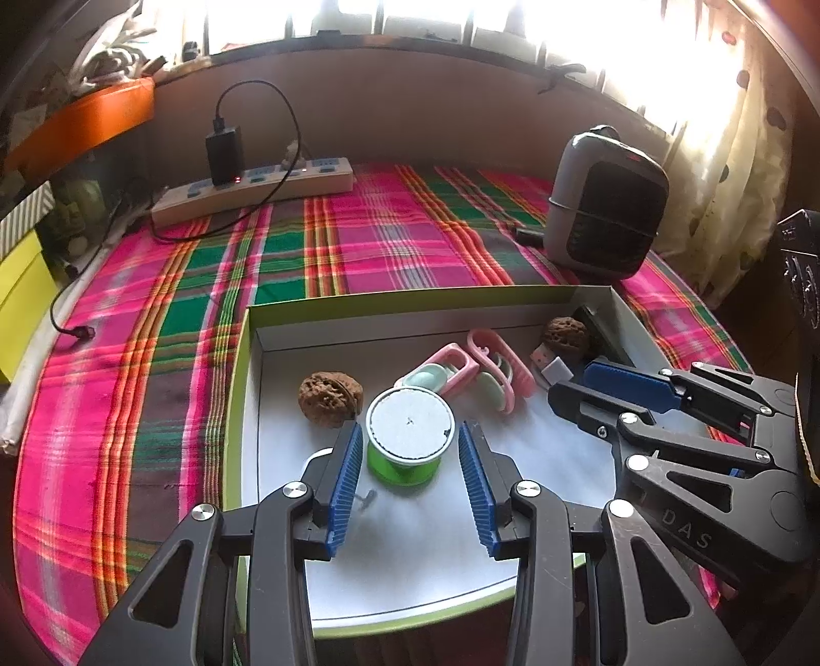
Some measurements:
[request] Would a student be correct in claiming the camera is closer to the white lid than to the power strip?
[reply] yes
[request] In a nearest-first ordering of the white lid and the power strip by distance from the camera, would placing the power strip second be wrong or correct?
[reply] correct
